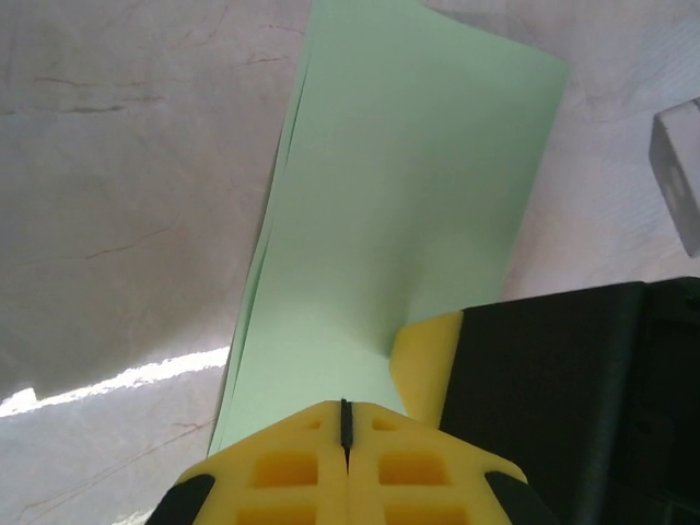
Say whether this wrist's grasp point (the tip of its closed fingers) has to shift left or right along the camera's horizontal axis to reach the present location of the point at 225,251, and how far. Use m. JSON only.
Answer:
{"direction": "left", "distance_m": 0.029}

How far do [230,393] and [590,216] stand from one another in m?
0.214

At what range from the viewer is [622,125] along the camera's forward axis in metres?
0.226

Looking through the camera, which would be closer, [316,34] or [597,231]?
[316,34]

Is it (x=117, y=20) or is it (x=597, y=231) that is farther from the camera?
(x=597, y=231)

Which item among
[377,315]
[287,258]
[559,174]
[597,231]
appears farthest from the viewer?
[597,231]

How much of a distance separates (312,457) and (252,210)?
0.059 m

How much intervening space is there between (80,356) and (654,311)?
120 mm

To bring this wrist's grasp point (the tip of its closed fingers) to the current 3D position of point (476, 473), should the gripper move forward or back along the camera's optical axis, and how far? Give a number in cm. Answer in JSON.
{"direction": "back", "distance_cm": 3.1}

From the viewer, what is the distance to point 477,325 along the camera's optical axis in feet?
0.337

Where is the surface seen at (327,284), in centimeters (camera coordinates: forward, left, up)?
(12.7, 0.5, -0.6)

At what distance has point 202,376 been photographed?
0.110 m

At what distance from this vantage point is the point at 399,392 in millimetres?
133

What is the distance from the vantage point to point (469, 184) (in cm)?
15.6

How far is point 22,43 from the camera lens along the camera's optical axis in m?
0.069

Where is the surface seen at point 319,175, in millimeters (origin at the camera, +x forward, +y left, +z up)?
(114, 6, 23)

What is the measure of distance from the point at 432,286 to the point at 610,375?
8.0cm

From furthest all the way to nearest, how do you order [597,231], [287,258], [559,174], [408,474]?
[597,231]
[559,174]
[287,258]
[408,474]

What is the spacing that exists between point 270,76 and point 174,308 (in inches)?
2.27

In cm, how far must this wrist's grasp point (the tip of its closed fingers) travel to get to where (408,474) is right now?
2.4

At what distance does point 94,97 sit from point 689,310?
12.1 cm

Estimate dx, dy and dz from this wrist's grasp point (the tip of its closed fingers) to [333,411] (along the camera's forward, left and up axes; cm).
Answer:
(-1.0, 0.3, 0.7)

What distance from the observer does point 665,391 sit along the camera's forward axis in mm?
87

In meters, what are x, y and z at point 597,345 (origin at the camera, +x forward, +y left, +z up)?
(0.087, -0.052, -0.017)

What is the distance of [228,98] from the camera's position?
3.64 inches

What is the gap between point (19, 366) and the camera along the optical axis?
0.083 m

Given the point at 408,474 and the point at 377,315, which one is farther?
the point at 377,315
